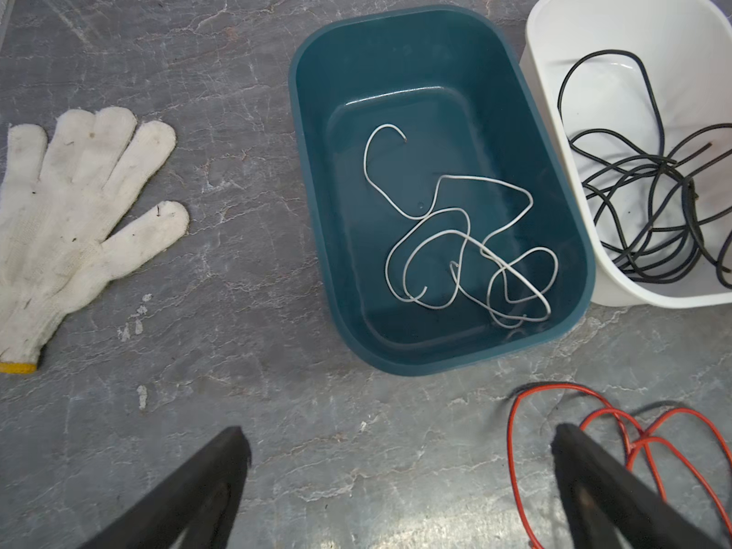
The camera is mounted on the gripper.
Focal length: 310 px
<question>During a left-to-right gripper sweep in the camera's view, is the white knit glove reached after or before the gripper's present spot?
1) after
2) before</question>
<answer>2</answer>
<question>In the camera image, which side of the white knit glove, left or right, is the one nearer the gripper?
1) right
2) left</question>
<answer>1</answer>
